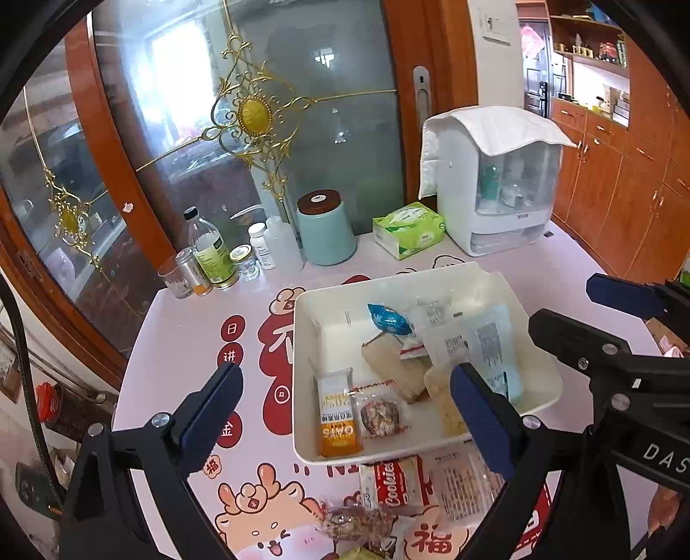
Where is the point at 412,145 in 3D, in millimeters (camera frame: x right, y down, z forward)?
(149, -318, 498)

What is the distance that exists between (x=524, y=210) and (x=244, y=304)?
58.7cm

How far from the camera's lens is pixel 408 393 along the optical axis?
0.320 metres

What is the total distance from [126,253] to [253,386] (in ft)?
4.921

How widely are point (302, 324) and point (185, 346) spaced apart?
0.280 m

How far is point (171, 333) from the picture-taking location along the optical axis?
0.487 metres

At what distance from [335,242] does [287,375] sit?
0.268 metres

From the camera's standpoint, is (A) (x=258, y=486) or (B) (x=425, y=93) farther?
(B) (x=425, y=93)

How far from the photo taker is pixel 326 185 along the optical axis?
1.811 feet

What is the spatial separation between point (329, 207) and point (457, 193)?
0.242m

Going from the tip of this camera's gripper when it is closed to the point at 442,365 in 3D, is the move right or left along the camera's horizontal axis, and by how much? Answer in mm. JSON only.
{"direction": "right", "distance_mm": 115}

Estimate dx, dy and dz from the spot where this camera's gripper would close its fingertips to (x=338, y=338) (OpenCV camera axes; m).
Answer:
(-0.008, 0.039, 0.288)

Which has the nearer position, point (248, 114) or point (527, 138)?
point (527, 138)

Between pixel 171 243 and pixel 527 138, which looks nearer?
pixel 527 138

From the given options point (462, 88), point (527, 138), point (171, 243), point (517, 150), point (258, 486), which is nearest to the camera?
point (258, 486)

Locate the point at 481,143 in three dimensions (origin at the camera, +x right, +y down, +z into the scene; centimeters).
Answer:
(20.5, -22.0, 30.9)

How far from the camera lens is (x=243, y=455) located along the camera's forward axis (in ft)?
0.991

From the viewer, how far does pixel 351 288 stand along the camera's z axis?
38.0cm

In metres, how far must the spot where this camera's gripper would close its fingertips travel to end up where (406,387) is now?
0.231

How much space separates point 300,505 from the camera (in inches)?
9.76

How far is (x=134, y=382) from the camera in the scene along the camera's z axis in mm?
406

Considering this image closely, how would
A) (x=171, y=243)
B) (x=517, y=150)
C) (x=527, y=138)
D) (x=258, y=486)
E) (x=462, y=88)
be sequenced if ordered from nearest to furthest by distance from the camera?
(x=258, y=486)
(x=527, y=138)
(x=517, y=150)
(x=462, y=88)
(x=171, y=243)

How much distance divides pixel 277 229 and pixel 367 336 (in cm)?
25.8

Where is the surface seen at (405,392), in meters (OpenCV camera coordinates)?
(0.080, 0.131, 0.322)

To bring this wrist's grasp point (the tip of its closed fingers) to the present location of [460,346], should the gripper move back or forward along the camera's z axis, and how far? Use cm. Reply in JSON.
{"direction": "forward", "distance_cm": 16.6}

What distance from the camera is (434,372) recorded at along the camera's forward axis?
279mm

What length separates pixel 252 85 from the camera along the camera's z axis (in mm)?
363
